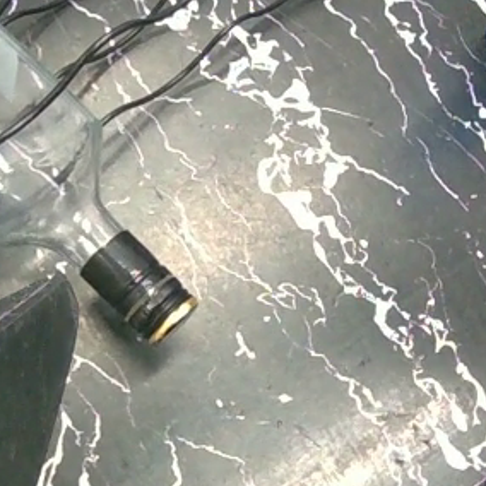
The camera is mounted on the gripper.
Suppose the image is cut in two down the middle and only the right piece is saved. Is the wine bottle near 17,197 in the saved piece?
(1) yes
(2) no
2
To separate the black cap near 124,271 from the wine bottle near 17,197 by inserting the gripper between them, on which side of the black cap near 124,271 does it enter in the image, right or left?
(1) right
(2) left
2
